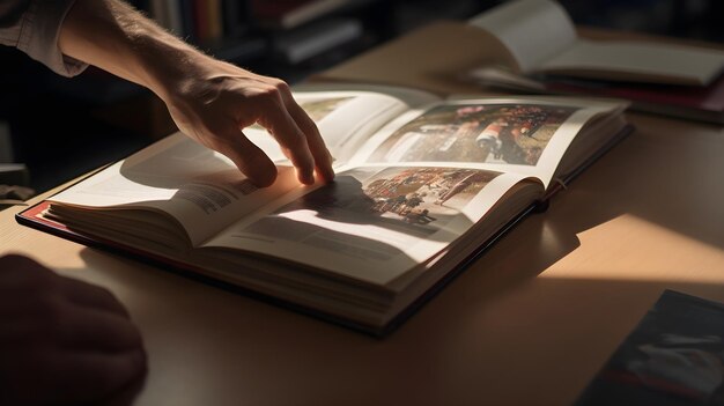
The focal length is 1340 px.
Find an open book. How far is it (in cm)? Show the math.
Location: (355, 218)
Endpoints: (22, 222), (623, 130)
Span in the image = sqrt((623 - 22)**2 + (222 - 130)**2) = 608 px
Physical span ~ 47.0 cm
Distance = focal length * physical span / span in the image = 1340 * 47.0 / 608 = 103.6 cm
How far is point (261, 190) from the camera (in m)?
1.059
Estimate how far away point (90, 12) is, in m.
1.155
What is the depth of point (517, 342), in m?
0.911
